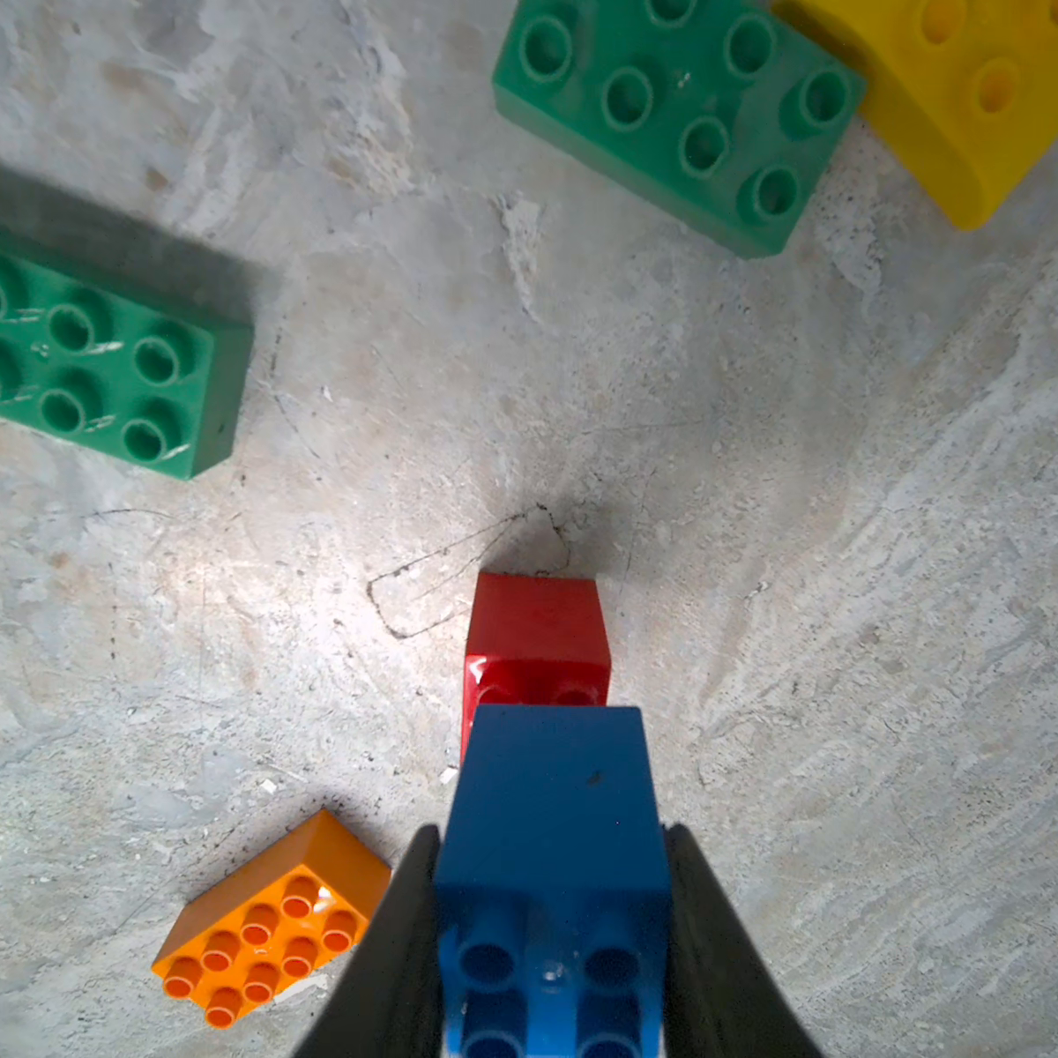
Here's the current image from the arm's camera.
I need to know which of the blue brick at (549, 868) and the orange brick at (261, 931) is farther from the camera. orange brick
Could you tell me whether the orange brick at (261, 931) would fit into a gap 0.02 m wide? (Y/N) N
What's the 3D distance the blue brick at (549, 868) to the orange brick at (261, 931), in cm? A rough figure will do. 14
